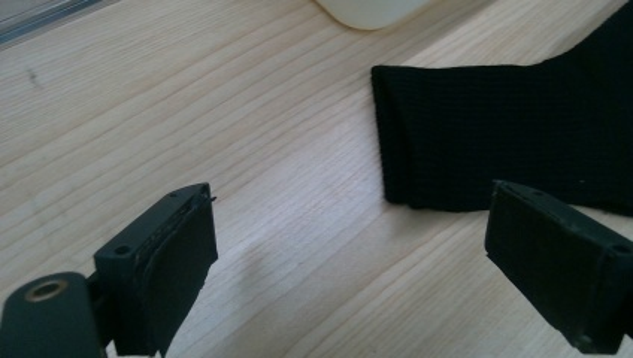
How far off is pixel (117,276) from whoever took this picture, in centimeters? 5.9 centimeters
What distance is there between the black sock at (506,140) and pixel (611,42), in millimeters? 97 millimeters
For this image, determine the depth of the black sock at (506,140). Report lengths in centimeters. 15.6 centimeters
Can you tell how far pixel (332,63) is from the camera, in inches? 6.9 inches
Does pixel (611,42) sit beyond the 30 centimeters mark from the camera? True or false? False
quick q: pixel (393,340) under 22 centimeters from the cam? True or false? True
